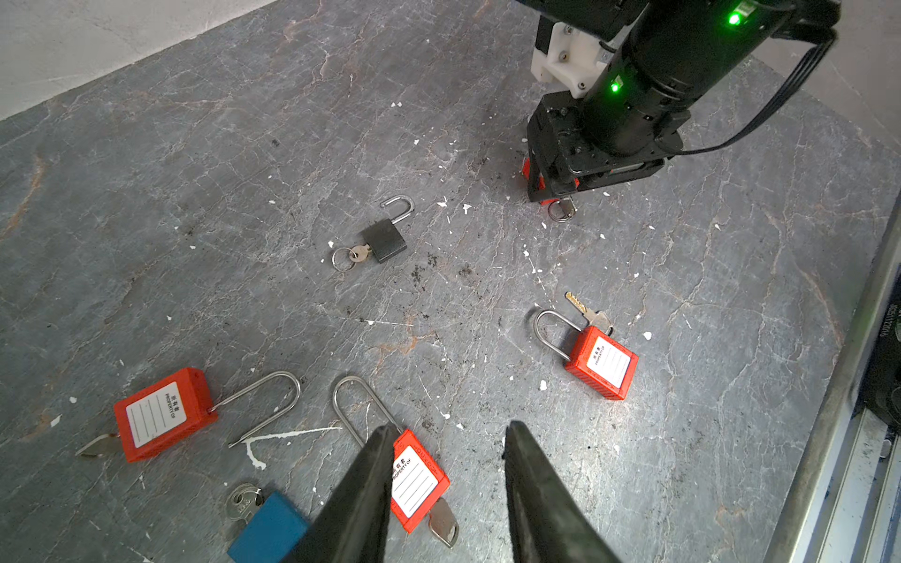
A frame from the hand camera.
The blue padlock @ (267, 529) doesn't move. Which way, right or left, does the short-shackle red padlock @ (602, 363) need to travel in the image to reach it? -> left
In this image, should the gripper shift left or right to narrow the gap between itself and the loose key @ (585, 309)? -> right
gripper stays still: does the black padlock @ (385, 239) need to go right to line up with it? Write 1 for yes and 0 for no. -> 1
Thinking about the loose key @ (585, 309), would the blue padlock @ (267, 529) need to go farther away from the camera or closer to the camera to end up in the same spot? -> farther
